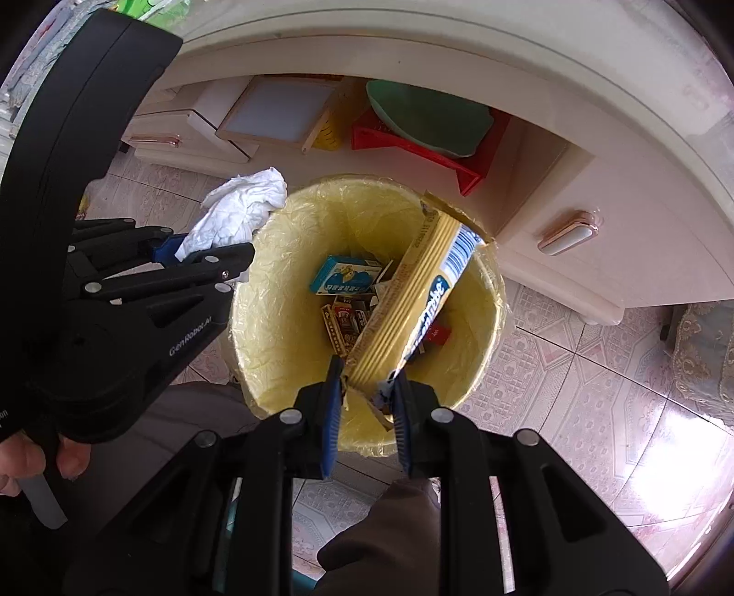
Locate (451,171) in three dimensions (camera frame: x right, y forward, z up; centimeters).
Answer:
(13.6, 41.1, 20.0)

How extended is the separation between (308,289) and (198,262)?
0.280 metres

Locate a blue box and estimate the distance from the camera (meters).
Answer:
[344, 275], 0.408 meters

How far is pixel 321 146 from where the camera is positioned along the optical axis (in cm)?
43.9

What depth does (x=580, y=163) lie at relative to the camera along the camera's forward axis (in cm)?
13.9

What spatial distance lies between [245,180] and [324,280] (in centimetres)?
25.4

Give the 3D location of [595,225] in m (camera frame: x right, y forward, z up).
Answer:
(0.204, 0.185, 0.062)

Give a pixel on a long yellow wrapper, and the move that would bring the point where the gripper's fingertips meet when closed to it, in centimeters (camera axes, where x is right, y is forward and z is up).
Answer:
(413, 298), offset (1.7, -2.2, 3.5)

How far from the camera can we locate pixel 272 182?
0.486 feet

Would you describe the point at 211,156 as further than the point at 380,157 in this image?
Yes

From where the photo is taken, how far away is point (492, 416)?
0.468 m

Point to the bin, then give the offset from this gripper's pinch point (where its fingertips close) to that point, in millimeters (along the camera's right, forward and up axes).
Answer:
(275, 330), offset (-110, 192, -6)

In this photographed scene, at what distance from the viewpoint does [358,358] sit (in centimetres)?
10.3

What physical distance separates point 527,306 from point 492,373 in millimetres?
141

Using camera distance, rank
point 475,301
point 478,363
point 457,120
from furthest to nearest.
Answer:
point 457,120 → point 475,301 → point 478,363

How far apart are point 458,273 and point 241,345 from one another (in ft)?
0.738

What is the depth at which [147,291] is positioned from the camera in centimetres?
7.8

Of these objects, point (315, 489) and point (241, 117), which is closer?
point (241, 117)

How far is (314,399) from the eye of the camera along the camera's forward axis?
89mm

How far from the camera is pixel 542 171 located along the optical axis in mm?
202
